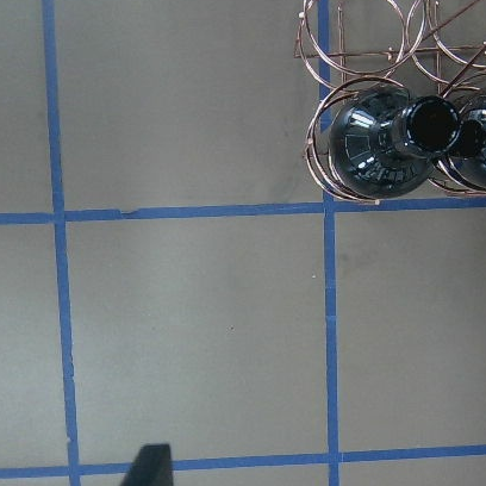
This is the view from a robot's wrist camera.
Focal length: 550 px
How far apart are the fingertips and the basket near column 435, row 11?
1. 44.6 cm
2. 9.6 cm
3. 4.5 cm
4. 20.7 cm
1. 44.6 cm
